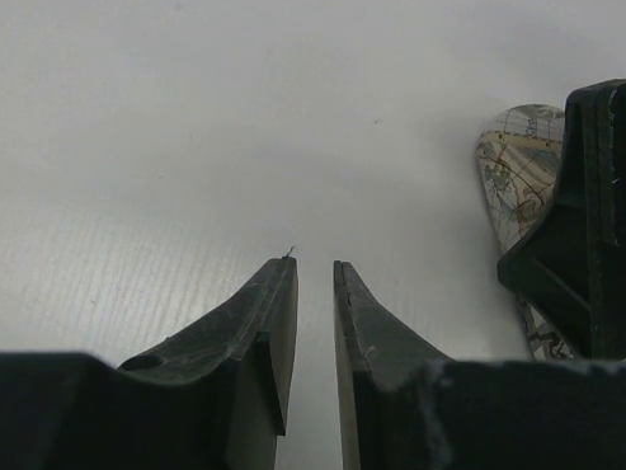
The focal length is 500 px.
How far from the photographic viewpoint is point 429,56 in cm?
29.0

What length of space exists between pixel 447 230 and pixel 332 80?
10.3cm

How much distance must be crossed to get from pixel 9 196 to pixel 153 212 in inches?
2.40

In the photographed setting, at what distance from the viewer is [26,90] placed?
23.3cm

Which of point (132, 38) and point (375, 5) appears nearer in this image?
point (132, 38)

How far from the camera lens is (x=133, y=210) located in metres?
0.230

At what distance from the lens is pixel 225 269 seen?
233 millimetres

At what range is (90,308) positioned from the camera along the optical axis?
21.6 centimetres

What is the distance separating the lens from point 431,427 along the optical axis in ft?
0.104

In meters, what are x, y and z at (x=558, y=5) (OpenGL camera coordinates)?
(0.168, 0.157, -0.326)

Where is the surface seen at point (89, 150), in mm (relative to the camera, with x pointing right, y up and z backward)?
(-104, 40, -233)

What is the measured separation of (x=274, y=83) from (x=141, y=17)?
0.076 metres

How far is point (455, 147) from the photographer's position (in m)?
0.278

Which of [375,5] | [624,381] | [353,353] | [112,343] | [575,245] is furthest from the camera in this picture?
[375,5]

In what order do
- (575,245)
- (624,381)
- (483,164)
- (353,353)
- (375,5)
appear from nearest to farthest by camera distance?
(624,381)
(353,353)
(575,245)
(483,164)
(375,5)

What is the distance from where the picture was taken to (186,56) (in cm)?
25.5

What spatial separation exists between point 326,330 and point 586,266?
0.376ft

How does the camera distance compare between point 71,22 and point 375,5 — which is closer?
point 71,22

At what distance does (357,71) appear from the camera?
276 mm

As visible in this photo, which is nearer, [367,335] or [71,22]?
[367,335]

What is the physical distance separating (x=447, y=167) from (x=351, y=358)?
215 mm

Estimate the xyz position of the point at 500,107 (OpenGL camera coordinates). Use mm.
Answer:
(113, 77, -292)

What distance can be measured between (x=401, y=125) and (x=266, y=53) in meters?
0.084
